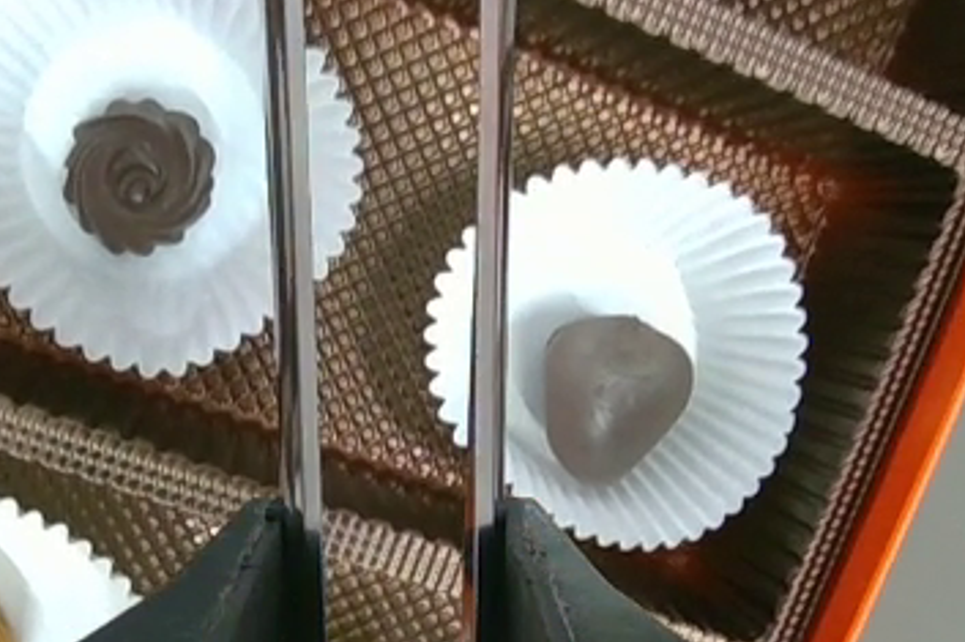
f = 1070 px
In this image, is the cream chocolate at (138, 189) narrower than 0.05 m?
yes
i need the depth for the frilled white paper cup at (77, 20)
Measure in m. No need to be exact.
about 0.18 m
